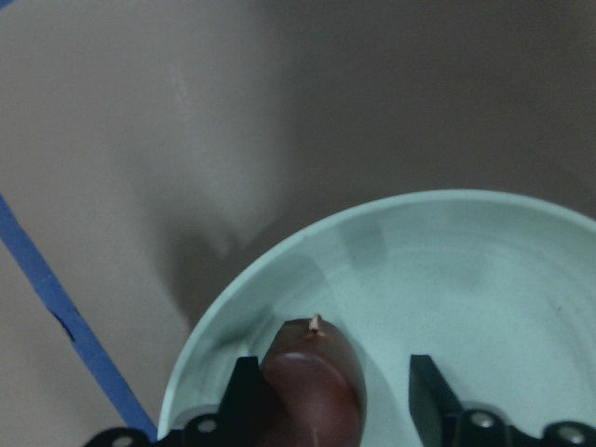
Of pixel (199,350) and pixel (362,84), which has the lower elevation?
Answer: Pixel (362,84).
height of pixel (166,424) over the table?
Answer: 0.024 m.
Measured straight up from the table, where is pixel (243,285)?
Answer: 0.024 m.
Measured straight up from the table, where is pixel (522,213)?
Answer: 0.023 m.
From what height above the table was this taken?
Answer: 0.158 m.
